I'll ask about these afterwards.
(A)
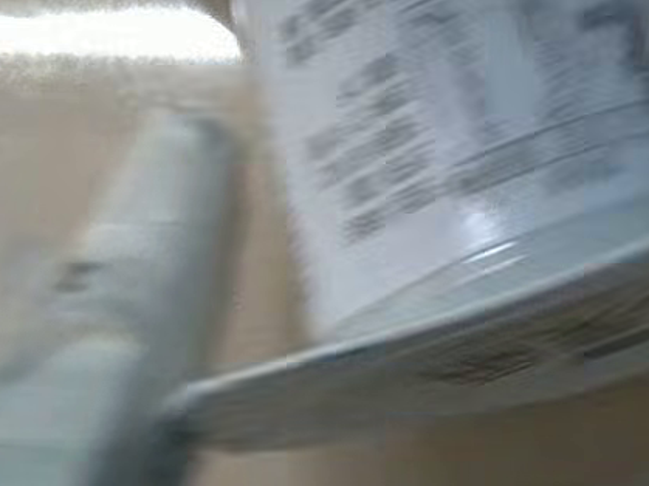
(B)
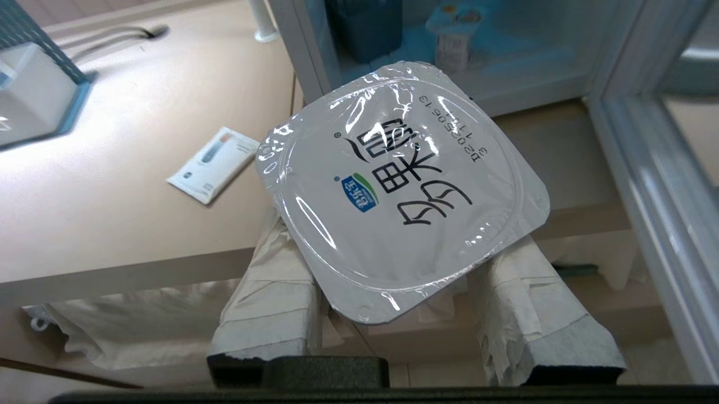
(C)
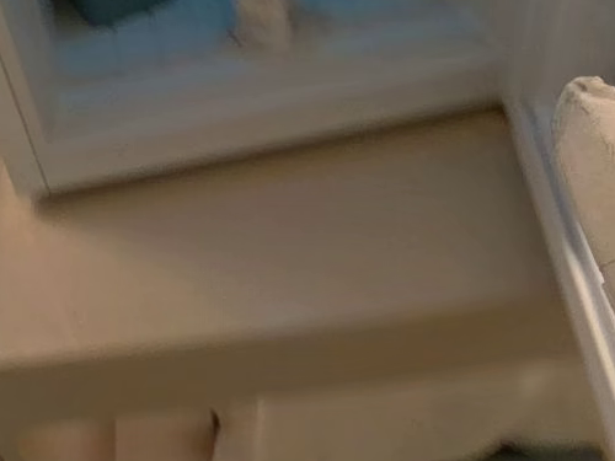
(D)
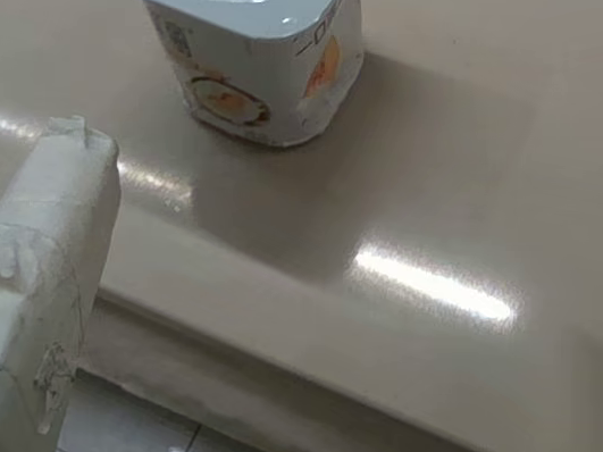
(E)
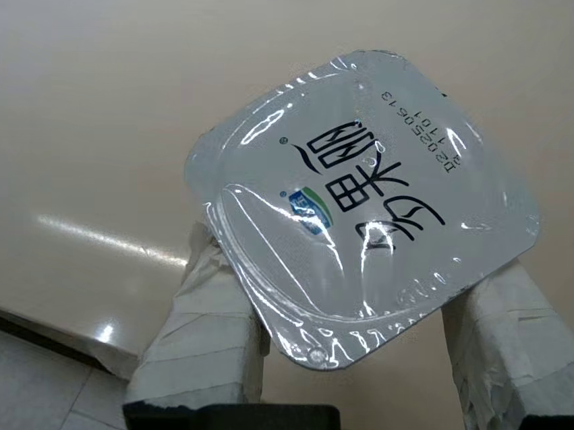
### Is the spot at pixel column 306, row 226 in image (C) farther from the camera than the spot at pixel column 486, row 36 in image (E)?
yes

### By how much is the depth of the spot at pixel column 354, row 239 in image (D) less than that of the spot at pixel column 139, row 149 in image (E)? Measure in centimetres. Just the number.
9.7

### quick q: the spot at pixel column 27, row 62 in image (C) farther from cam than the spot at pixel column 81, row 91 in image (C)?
no

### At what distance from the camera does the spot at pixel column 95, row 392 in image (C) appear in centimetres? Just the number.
49.6

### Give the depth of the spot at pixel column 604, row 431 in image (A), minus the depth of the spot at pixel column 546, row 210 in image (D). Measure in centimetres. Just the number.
-4.6

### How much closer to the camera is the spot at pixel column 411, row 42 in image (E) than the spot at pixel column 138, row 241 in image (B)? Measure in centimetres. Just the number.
17.8

